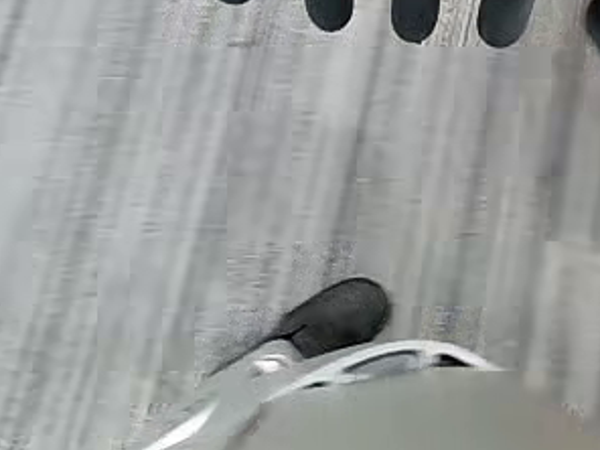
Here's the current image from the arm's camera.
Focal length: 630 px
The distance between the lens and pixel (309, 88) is 64.0 cm.
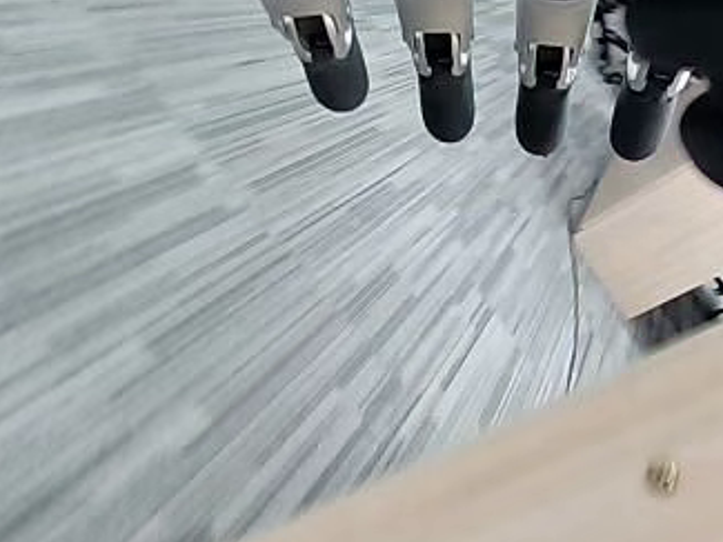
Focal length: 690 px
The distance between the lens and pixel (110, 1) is 123.3 cm.
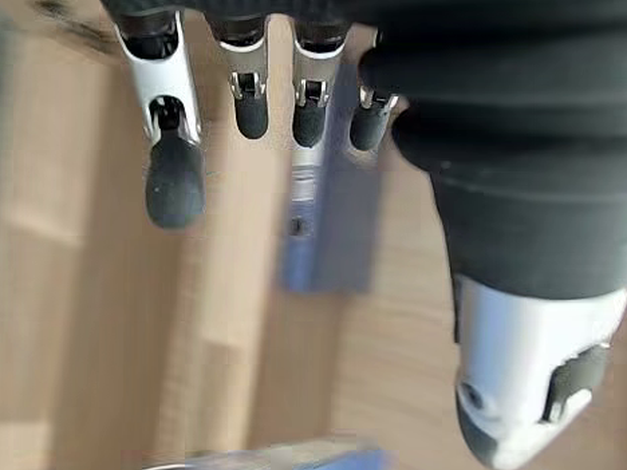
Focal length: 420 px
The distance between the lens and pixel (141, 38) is 10.1 cm.
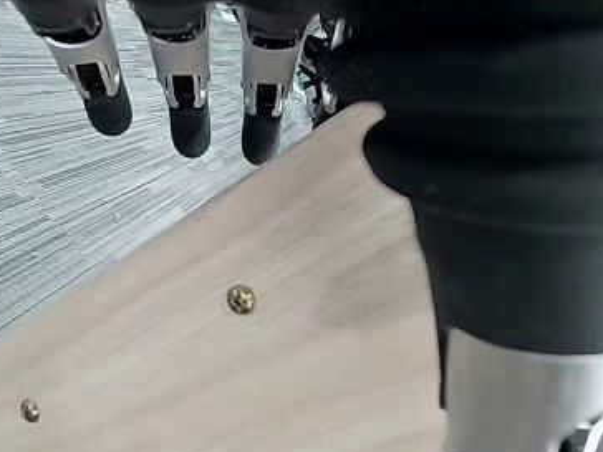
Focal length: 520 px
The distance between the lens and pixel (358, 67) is 6.5 cm.
